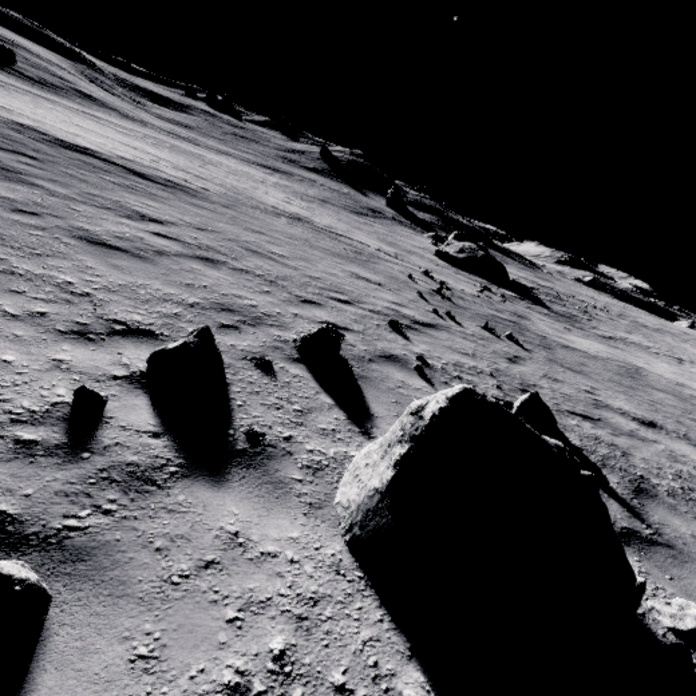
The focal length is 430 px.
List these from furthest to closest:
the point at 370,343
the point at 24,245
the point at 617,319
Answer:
the point at 617,319
the point at 370,343
the point at 24,245

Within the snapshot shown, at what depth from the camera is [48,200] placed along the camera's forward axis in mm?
7943

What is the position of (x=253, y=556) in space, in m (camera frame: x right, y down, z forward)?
(-0.58, 1.28, 2.57)

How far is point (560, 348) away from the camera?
1476 cm

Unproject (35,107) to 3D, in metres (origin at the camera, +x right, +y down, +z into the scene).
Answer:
(-14.19, -10.87, 19.78)

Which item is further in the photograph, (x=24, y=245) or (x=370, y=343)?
(x=370, y=343)

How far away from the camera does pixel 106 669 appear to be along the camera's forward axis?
1757 mm

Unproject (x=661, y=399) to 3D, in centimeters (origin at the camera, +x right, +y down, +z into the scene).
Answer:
(953, 158, 1306)

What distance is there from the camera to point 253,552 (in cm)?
260

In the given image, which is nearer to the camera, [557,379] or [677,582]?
[677,582]

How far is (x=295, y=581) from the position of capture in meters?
2.52

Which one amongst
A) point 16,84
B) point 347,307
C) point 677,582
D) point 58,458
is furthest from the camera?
point 16,84

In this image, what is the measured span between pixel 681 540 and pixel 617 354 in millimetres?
16905

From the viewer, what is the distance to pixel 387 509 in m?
2.88

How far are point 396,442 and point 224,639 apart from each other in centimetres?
162

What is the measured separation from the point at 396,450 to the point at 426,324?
25.2 feet

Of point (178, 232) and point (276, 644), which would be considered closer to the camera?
point (276, 644)

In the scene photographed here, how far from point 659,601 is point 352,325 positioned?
18.8 feet

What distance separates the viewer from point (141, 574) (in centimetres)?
219

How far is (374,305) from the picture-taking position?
33.3ft

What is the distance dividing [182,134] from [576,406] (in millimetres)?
56215

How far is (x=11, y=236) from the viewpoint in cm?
575

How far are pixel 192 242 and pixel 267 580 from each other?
8.01 metres
